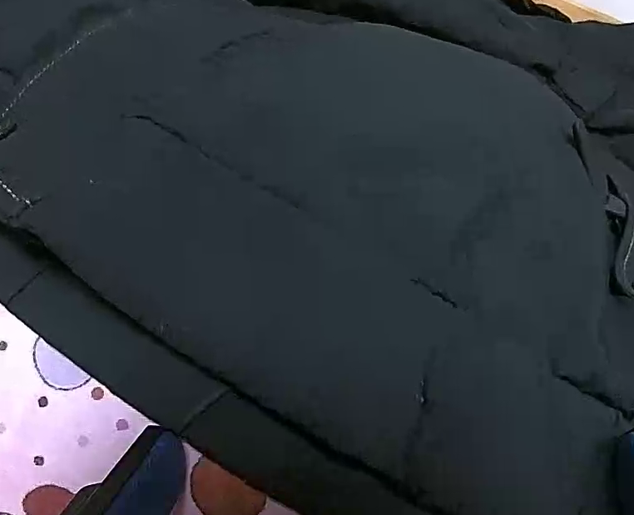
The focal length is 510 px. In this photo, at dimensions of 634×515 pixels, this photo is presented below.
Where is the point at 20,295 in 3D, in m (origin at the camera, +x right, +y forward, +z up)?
(-0.086, 0.129, -0.010)

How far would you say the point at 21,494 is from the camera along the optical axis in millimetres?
104

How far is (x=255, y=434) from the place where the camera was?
111 mm

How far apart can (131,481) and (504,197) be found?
114 mm

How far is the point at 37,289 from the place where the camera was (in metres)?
0.130

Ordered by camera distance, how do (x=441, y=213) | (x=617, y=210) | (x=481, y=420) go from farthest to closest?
(x=617, y=210) > (x=441, y=213) > (x=481, y=420)

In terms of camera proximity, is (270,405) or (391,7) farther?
(391,7)

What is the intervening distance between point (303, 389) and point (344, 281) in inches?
0.98

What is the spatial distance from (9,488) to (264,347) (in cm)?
8.0

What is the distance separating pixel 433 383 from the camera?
0.345 ft

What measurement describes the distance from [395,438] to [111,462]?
0.225 feet

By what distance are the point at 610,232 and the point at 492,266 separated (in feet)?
0.205

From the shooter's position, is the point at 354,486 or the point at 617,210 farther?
the point at 617,210

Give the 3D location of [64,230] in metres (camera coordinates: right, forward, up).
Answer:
(-0.062, 0.115, 0.007)

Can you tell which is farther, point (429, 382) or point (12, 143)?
point (12, 143)

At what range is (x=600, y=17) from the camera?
0.734 meters

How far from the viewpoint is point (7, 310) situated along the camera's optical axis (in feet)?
0.416

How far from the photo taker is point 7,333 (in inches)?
4.86

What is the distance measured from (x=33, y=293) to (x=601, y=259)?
16.6 centimetres

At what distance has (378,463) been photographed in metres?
0.098

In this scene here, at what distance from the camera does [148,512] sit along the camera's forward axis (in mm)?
93

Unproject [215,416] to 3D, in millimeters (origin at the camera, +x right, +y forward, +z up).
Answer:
(-24, 114, -36)

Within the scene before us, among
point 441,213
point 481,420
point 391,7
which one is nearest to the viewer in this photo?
point 481,420
